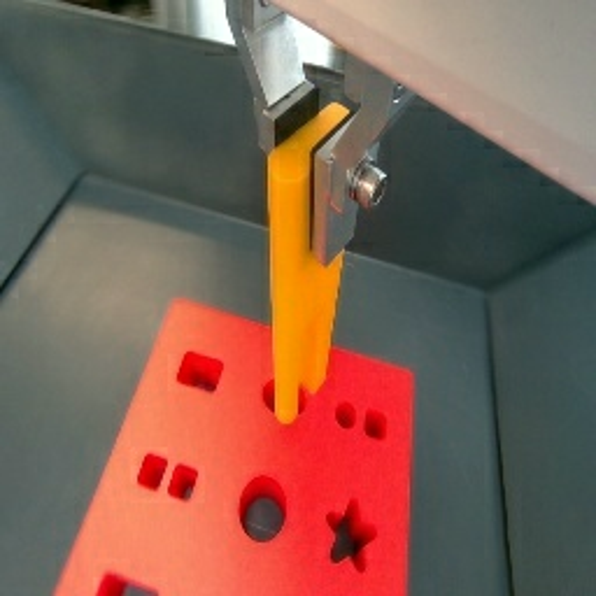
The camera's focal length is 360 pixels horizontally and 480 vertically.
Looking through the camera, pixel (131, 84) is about 388 millimeters away.
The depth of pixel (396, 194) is 406 millimeters.
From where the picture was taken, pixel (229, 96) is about 386 millimeters away.
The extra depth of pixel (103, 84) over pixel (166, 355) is 76 millimeters.
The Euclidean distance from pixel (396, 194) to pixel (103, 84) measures 336 millimeters.
